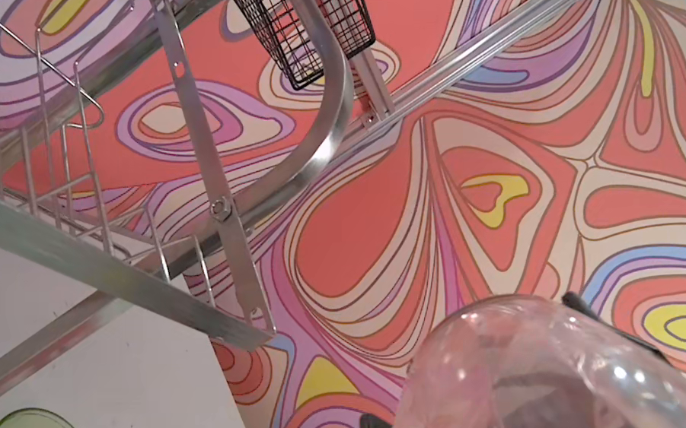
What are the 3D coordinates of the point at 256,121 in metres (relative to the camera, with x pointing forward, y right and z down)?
(0.816, -0.131, -0.128)

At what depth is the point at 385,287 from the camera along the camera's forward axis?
0.853 metres

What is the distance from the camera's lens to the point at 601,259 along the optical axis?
755 mm

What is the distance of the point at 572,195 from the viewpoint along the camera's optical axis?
79.5cm

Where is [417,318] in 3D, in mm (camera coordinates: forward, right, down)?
(820, 124, 164)

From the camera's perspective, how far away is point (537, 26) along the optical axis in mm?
894

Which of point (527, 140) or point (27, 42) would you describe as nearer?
point (27, 42)

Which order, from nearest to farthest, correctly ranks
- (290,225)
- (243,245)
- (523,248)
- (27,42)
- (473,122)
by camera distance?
1. (243,245)
2. (27,42)
3. (523,248)
4. (473,122)
5. (290,225)

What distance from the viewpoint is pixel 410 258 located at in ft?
2.798

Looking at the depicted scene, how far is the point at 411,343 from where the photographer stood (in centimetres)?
81.3

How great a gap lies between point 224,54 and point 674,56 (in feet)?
2.237

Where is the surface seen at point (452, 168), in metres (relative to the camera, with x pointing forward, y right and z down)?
(0.872, 0.188, -0.068)

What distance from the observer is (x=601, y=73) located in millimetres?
837

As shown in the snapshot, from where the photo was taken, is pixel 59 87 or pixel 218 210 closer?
pixel 218 210

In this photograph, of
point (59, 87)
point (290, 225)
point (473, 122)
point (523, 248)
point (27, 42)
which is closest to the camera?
point (27, 42)

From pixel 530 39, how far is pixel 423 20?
214 mm

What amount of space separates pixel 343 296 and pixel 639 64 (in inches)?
23.36

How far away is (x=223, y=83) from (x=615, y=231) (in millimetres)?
608

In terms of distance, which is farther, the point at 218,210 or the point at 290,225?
the point at 290,225

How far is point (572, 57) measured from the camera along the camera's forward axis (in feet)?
2.823

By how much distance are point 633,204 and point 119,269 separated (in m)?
0.799

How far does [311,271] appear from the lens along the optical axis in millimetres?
906

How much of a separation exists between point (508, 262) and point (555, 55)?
1.116 ft
